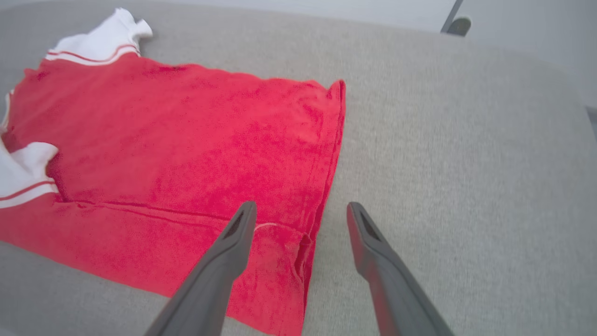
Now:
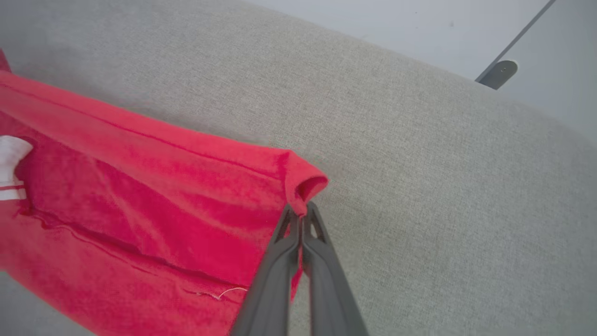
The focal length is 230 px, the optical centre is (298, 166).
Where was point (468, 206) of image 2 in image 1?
[449, 120]
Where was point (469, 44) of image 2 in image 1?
[423, 9]
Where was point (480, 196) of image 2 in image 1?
[457, 111]
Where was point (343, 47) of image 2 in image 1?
[314, 22]
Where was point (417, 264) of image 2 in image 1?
[417, 171]
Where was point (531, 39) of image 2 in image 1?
out of view
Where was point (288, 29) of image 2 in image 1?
[264, 17]
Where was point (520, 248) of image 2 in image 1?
[503, 145]
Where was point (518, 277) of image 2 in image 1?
[508, 167]
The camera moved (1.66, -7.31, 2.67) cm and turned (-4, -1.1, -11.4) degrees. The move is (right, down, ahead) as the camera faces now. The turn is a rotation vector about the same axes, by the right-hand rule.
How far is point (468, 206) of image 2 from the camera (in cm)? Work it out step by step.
Match in image 1: (449, 120)
Lens distortion: small
Without the rotation = (449, 120) rotated by (4, 1.1, 11.4) degrees = (465, 135)
Parallax in y = 135 - 206 = -71 px
Pixels from centre = 135 - 166 = -31 px
Depth = (focal length * move down - pixels from centre * move ahead) / parallax = (230 * (-7.31) - (-31) * 2.67) / (-71) = (-1681.3 - (-82.77)) / (-71) = -1598.53 / (-71) = 22.5 cm
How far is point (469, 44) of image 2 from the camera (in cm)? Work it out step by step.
Match in image 1: (423, 9)
Lens distortion: small
Without the rotation = (423, 9) rotated by (4, 1.1, 11.4) degrees = (467, 13)
Parallax in y = 13 - 44 = -31 px
Pixels from centre = 13 - 166 = -153 px
Depth = (focal length * move down - pixels from centre * move ahead) / parallax = (230 * (-7.31) - (-153) * 2.67) / (-31) = (-1681.3 - (-408.51)) / (-31) = -1272.79 / (-31) = 41.1 cm
